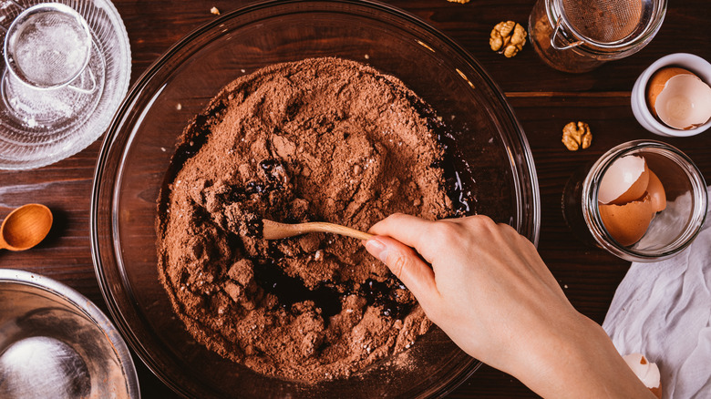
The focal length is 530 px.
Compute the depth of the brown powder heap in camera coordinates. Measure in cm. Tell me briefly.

Roughly 40.4 cm.

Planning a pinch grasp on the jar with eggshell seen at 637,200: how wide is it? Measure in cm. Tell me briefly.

It's about 9.6 cm across.

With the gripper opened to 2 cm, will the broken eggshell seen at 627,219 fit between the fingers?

nope

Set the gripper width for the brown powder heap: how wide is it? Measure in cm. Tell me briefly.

Probably around 25.0 cm.

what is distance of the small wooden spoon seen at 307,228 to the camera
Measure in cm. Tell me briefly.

Its depth is about 39.2 cm.

